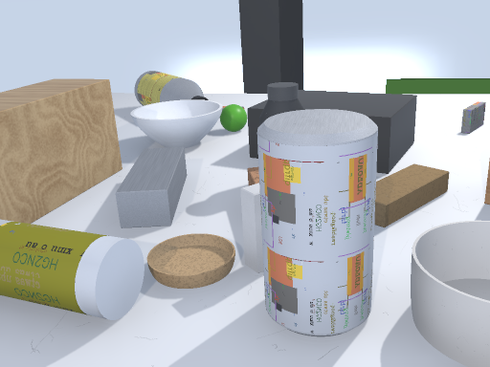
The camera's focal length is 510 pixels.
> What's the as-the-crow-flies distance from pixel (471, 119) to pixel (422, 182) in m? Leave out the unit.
0.26
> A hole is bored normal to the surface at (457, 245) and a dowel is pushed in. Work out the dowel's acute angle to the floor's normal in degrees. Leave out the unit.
88
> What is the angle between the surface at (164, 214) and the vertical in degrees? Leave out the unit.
1
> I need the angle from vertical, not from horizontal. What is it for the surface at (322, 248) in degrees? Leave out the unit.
0
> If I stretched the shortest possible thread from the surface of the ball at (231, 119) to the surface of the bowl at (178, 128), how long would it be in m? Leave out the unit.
0.02
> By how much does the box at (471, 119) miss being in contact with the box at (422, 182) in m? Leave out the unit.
0.21
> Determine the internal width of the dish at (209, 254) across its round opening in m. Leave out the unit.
0.06
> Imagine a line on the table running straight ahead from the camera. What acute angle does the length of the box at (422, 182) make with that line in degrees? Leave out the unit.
49
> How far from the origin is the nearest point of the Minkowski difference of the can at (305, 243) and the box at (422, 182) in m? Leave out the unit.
0.10
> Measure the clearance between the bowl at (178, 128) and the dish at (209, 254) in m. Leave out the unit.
0.25
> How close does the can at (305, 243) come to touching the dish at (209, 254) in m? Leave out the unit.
0.04
